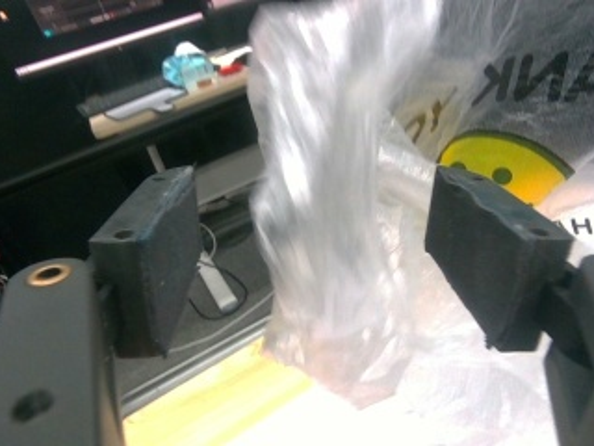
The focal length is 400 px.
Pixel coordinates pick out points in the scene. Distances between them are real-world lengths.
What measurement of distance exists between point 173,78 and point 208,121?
302 mm

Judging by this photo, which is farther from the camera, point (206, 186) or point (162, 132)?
point (206, 186)

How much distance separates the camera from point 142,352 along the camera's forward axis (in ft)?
0.29

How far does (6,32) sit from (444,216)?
1405mm

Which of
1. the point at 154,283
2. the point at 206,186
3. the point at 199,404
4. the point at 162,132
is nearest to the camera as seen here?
the point at 154,283

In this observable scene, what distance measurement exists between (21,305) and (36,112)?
1683mm

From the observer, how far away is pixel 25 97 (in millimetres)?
1406

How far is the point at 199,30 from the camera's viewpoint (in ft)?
4.47

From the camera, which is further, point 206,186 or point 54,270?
point 206,186

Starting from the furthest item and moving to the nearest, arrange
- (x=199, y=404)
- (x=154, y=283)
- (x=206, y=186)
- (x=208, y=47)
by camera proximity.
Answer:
(x=206, y=186) → (x=208, y=47) → (x=199, y=404) → (x=154, y=283)

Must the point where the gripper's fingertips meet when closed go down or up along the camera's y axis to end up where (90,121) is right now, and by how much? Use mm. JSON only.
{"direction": "up", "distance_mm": 262}

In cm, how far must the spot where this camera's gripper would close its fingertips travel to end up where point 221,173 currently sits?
156.6

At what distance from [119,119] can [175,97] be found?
0.15m

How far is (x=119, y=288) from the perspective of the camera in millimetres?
84

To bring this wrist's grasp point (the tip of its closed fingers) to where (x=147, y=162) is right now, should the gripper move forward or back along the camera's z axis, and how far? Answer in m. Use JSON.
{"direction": "forward", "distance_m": 1.336}

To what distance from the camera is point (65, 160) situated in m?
0.82

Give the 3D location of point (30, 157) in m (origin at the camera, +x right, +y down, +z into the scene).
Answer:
(-1.002, -0.248, 1.498)

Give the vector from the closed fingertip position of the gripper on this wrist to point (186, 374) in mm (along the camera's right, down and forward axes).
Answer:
(-121, 164, 316)

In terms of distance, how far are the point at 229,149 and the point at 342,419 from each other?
4.626 ft

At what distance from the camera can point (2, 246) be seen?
1555mm

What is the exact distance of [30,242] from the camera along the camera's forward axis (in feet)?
5.17

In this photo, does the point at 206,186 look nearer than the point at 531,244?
No

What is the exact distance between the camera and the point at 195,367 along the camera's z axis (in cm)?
42.6

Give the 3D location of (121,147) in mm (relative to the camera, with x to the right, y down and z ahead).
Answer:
(-381, -164, 871)

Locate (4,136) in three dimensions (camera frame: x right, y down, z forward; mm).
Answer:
(-1062, -314, 1444)

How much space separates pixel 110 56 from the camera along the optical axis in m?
1.32

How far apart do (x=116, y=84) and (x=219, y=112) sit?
635mm
